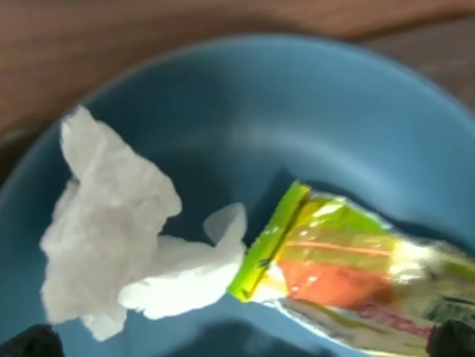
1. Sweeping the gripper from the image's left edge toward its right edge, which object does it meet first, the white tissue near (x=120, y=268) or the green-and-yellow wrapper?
the white tissue
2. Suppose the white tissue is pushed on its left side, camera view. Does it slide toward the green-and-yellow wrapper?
yes
